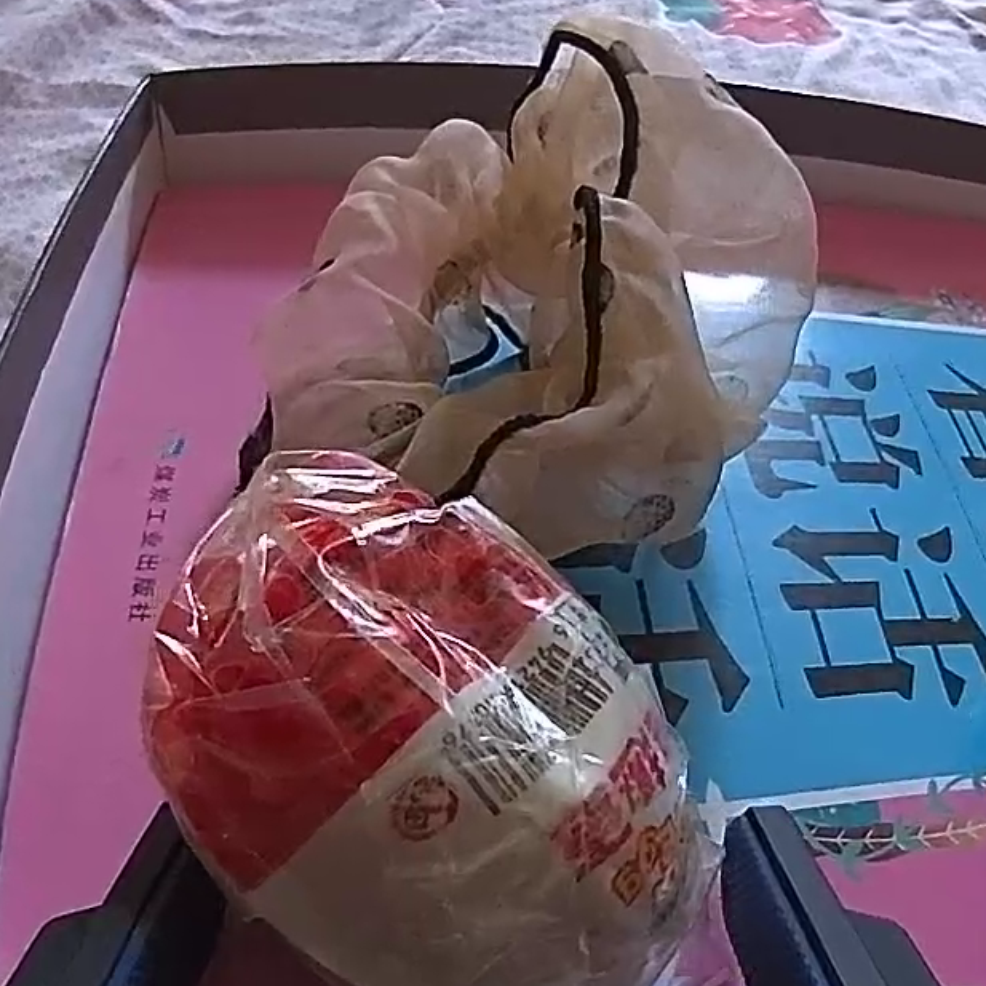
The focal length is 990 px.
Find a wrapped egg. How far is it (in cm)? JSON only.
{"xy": [417, 751], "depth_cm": 8.6}
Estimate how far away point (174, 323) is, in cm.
19.3
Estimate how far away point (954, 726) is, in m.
0.15
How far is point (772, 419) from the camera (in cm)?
18.6
